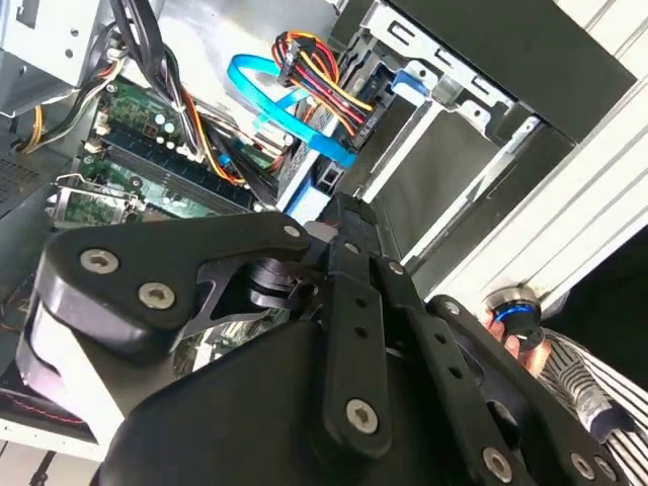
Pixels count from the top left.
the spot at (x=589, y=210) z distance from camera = 42.4 cm
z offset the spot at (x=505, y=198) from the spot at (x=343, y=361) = 13.8 cm
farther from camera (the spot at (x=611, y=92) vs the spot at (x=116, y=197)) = the spot at (x=116, y=197)
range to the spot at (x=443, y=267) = 23.5 cm
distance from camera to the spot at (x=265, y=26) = 31.7 cm
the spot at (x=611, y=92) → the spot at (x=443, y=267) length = 11.6 cm
